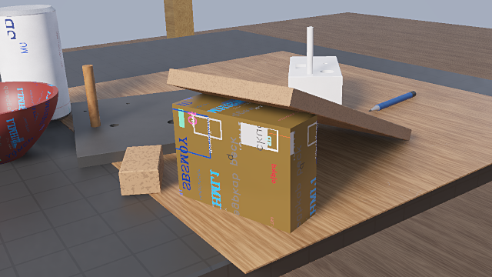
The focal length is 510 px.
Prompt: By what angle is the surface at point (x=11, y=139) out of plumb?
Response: 34 deg

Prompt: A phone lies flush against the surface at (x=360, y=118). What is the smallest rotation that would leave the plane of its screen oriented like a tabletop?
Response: 90 deg

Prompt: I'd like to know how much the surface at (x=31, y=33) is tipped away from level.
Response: 90 deg

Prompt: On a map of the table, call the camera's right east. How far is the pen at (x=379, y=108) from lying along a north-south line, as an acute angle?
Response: 48 deg

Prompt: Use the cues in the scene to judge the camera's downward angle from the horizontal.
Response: 20 deg

